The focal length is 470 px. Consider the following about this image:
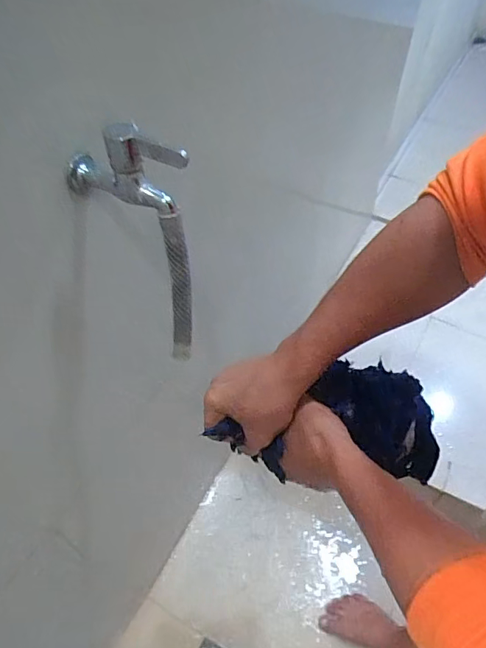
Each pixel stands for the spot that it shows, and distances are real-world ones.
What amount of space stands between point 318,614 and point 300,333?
90.8cm

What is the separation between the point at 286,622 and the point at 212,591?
18.0cm

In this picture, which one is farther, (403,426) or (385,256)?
(403,426)

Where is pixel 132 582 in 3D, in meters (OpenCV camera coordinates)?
(-0.260, 0.604, 1.093)

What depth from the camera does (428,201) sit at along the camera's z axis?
0.393 metres

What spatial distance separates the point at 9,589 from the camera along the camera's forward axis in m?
0.989

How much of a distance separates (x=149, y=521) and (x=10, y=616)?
330 millimetres

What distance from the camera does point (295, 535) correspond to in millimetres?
1166

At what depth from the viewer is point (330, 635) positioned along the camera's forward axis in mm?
1037

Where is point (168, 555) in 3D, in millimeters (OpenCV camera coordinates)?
(-180, 564, 1136)

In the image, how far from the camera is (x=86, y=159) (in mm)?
436

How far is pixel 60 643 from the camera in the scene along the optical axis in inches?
40.55

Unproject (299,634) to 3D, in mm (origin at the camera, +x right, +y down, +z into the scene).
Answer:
(126, 693, 1042)

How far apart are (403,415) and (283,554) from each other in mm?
782

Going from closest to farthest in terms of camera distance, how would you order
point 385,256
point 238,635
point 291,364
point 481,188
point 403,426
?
point 481,188
point 385,256
point 291,364
point 403,426
point 238,635

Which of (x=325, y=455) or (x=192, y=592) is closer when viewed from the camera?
(x=325, y=455)

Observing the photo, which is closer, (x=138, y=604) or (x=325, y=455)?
(x=325, y=455)

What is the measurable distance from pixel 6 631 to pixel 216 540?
1.568 ft

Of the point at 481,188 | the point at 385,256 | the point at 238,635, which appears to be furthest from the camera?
the point at 238,635

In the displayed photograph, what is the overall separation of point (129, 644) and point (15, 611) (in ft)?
0.838

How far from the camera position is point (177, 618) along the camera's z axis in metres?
1.057

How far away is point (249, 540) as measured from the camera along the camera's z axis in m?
1.157

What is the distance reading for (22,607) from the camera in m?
0.997
